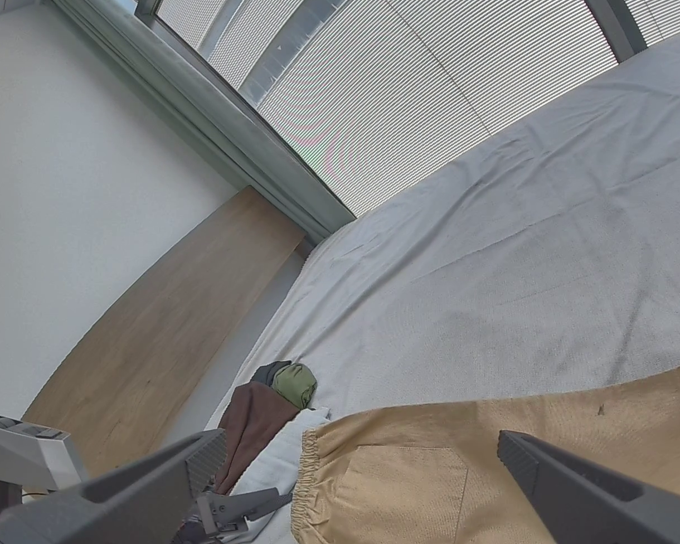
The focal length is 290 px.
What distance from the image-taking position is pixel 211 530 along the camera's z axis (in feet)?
0.767

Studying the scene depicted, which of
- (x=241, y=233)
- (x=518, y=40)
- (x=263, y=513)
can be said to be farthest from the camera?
(x=241, y=233)

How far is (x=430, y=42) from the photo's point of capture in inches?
34.12

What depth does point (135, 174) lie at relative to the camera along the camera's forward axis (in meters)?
1.104

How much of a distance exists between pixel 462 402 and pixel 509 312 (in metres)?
0.145

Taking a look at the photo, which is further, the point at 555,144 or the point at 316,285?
the point at 316,285

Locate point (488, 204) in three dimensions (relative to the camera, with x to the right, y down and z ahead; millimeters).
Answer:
(315, -148, 565)

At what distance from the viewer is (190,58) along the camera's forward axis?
1148 millimetres

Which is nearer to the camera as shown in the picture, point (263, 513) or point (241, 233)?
point (263, 513)

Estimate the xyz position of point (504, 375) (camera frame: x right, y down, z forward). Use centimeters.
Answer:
(18.2, 11.3, 27.7)

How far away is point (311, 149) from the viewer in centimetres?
130.6

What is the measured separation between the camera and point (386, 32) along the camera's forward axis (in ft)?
2.940

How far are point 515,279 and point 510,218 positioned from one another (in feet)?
0.531

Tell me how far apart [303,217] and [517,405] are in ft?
4.318

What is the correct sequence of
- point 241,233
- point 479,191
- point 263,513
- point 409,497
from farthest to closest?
point 241,233 → point 479,191 → point 263,513 → point 409,497

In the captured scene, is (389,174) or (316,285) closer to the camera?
(316,285)

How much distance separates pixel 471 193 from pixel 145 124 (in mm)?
1522

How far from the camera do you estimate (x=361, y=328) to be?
58.8cm

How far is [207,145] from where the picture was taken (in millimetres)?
1312

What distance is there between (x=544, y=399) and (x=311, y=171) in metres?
1.354

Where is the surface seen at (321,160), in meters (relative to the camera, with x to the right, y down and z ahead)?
(-0.089, -0.524, 1.326)

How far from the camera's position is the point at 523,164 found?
575mm

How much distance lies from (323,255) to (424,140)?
2.127 feet
